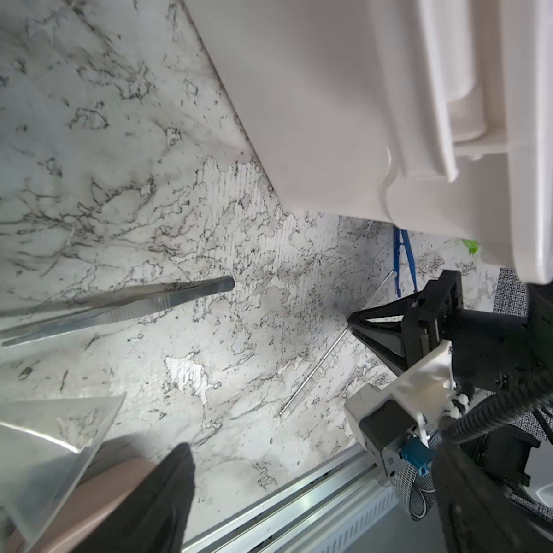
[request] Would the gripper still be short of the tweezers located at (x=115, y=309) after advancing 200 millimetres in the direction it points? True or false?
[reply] False.
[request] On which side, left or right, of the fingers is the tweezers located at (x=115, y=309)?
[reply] Left.
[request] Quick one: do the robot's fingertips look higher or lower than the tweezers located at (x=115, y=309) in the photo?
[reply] Lower.
